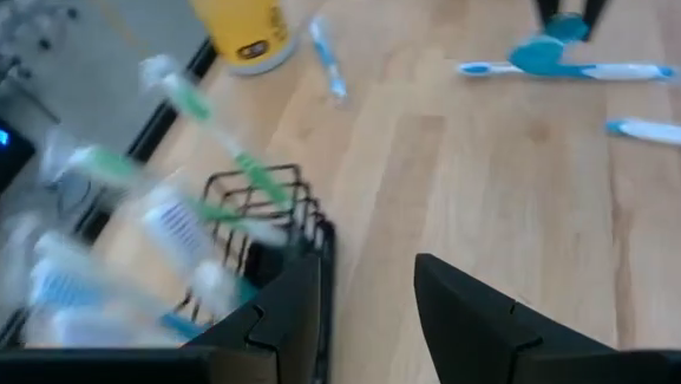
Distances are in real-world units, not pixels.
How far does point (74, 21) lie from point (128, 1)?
48.1 centimetres

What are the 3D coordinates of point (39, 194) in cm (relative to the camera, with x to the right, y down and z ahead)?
(-152.3, 1.2, 187.3)

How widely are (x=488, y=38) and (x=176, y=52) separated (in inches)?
90.22

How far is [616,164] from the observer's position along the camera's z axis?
0.321 meters

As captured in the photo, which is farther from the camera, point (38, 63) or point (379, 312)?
point (38, 63)

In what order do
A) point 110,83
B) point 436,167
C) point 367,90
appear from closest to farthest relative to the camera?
point 436,167 < point 367,90 < point 110,83

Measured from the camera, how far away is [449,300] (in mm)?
82

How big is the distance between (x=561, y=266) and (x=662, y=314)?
63mm

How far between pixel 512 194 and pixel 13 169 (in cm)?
256.1

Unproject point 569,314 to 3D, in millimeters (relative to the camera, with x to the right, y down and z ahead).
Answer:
(159, 86, 267)

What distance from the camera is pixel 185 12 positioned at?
257.2 cm

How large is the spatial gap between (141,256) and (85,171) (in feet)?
0.706

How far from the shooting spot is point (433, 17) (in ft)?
1.610

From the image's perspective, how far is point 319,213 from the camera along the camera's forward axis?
1.031 ft

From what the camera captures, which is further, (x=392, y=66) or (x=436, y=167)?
(x=392, y=66)

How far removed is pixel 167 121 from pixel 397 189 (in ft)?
1.062

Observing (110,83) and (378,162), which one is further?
(110,83)

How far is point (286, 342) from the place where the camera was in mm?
63

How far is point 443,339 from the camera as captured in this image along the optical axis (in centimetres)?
8.6

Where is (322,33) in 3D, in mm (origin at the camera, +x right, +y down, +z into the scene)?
(-24, -215, 522)

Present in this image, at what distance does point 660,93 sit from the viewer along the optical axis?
35.0cm

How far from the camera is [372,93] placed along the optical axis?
1.444 feet

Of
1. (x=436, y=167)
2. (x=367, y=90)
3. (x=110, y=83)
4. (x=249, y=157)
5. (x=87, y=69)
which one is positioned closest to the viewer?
(x=249, y=157)
